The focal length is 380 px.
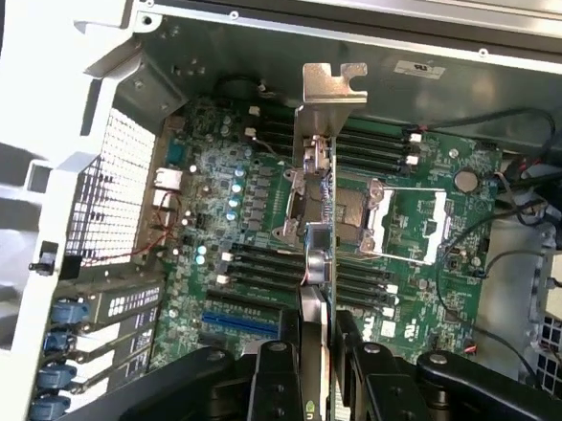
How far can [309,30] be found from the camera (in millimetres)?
210

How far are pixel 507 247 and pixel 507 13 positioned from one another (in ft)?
0.717

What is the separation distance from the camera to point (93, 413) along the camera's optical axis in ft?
0.251

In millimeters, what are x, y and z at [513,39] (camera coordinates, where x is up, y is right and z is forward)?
(91, 123, 198)

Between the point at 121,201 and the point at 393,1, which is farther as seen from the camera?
the point at 121,201

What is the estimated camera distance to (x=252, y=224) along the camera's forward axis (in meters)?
0.347

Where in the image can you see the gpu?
(316, 264)

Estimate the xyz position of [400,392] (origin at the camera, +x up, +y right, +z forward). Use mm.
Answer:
(-41, 27, 83)

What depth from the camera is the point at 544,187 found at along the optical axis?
334mm

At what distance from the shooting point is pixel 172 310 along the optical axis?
35.4 centimetres

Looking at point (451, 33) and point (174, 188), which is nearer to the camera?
point (451, 33)

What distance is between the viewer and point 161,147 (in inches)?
13.46

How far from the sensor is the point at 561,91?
21.8 centimetres

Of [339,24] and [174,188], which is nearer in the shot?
[339,24]

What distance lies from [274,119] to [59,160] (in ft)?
0.756

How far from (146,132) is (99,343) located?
0.167 m

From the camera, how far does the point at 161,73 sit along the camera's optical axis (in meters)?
0.263

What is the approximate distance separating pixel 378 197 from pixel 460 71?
5.28 inches
